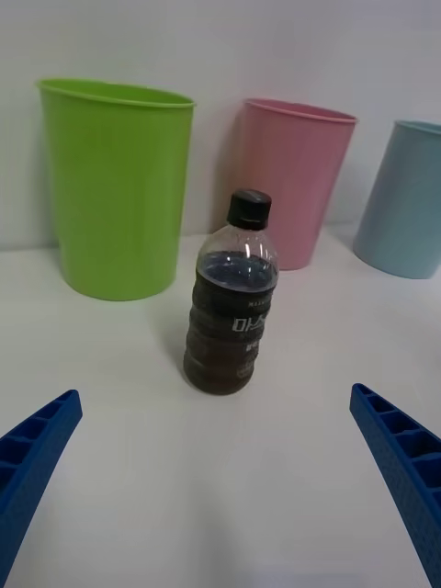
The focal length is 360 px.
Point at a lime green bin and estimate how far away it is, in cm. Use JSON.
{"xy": [116, 186], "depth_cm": 36.6}
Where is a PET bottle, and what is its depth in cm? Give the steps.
Pixel: (231, 310)
Endpoints: (194, 287), (271, 297)
Apparent size = √((271 - 194)² + (297 - 287)²) = 78 px
Physical size ≈ 6.3 cm
Depth = focal length · physical size / apparent size = 360 · 6.3 / 78 = 29.1 cm
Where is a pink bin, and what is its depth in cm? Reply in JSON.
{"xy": [288, 180], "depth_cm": 48.7}
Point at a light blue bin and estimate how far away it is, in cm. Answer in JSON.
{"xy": [405, 199], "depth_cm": 55.6}
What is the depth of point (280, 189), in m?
0.496
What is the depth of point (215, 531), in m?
0.236
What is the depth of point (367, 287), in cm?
56.6
